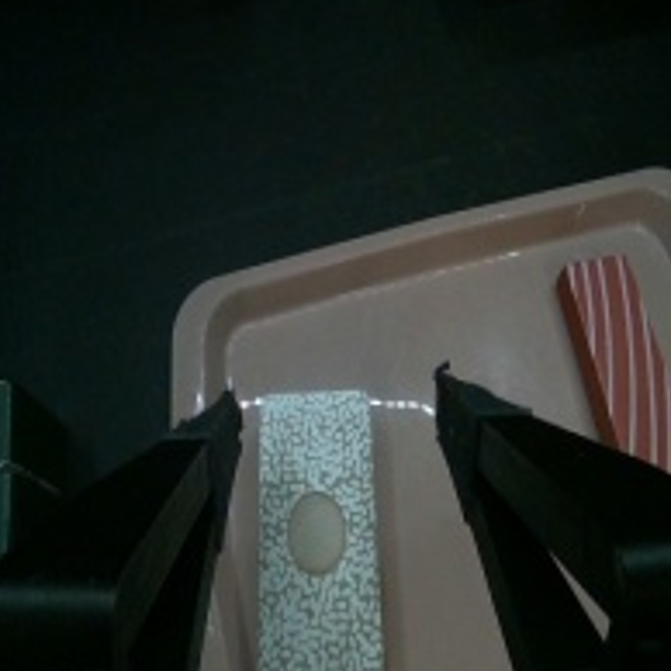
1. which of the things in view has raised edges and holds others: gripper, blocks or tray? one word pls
Tray
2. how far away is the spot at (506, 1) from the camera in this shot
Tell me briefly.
Maybe 10.9 inches.
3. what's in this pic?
A wrist-camera view of two dark gripper fingers over a pinkish-beige tray holding a speckled block with an oval on it and a red striped block, against a dark background.
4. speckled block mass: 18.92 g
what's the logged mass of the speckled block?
18.92 g
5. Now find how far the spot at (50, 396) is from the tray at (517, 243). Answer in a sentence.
It's about 7.7 inches.
